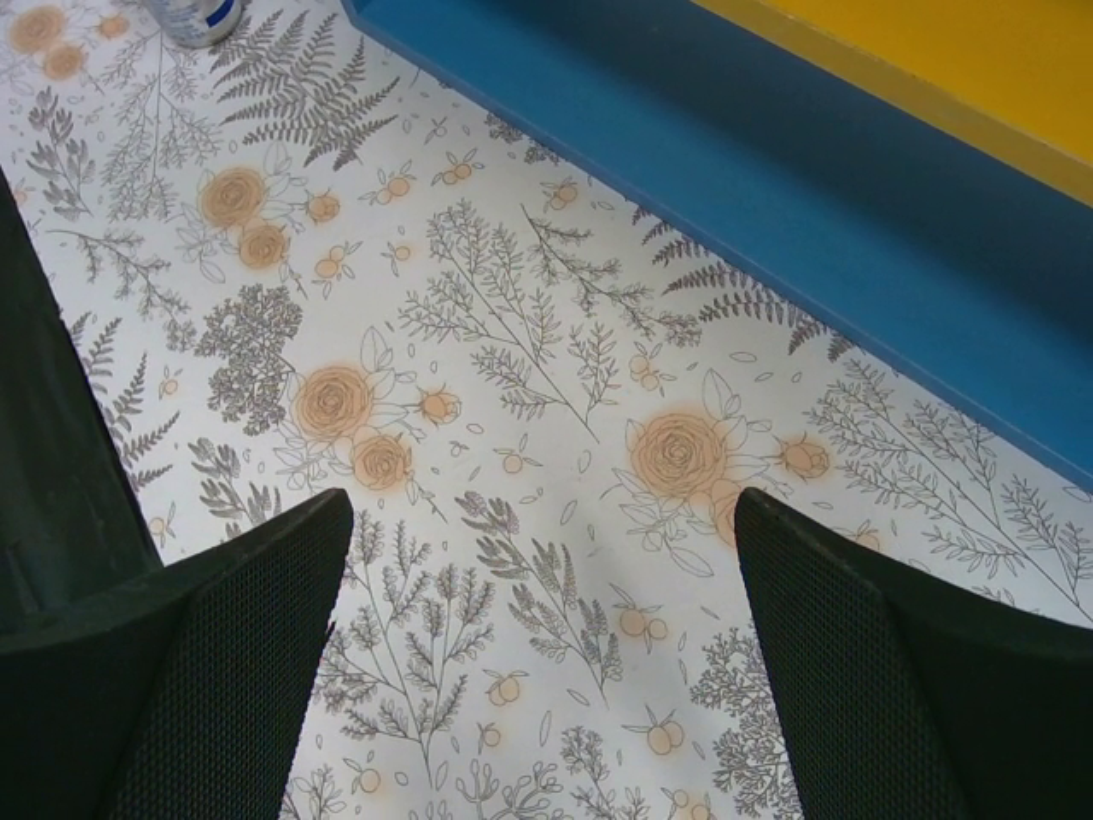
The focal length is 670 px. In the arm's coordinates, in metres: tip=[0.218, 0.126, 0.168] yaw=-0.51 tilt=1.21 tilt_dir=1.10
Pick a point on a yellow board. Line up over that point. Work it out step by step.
Yellow board: at (996, 72)
Spot straight below the gripper: (580, 579)
Offset right in the image ≈ 0.127 m
Offset up in the image ≈ 0.123 m
Image right, in the arm's axes = (cos(yaw), sin(yaw)) = (cos(-0.51), sin(-0.51)) = (0.873, -0.488)
Image up, in the arm's axes = (-sin(yaw), cos(yaw)) = (0.488, 0.873)
Move = offset right * image right + offset up * image up = 0.127 * (0.873, -0.488) + 0.123 * (0.488, 0.873) = (0.171, 0.045) m
New position = tip + move = (0.218, 0.126) + (0.171, 0.045) = (0.389, 0.171) m
Length of the move = sqrt(0.171^2 + 0.045^2) = 0.177 m
Lined up before moving (within 0.02 m)? 0.177 >= 0.02, so no
